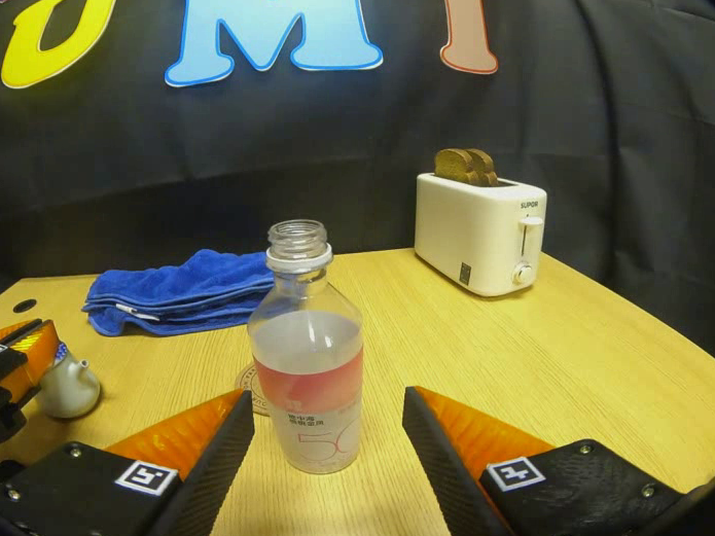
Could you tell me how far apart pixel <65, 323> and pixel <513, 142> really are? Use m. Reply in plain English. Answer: About 0.920 m apart.
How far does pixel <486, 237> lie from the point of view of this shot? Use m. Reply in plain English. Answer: Maybe 0.415 m.
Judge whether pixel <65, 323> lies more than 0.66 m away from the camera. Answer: no
